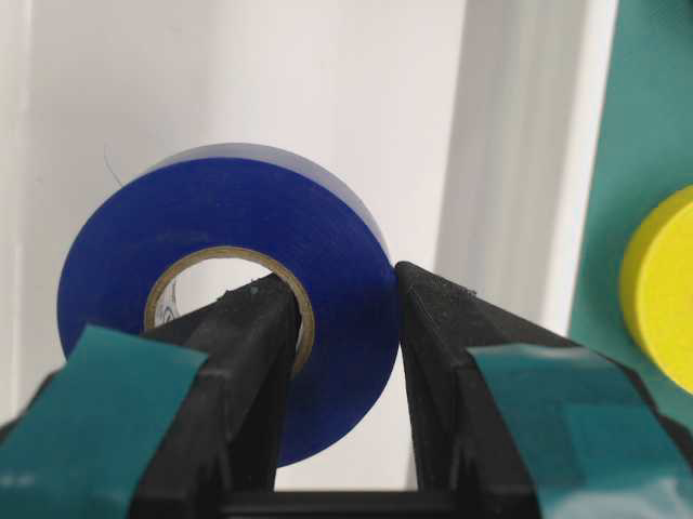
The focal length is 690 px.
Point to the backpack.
Not in the image

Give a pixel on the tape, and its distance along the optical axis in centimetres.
x=325, y=243, 14.1 centimetres

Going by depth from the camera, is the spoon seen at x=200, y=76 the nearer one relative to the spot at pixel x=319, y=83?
No spoon visible

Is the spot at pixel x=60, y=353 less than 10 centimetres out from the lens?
No

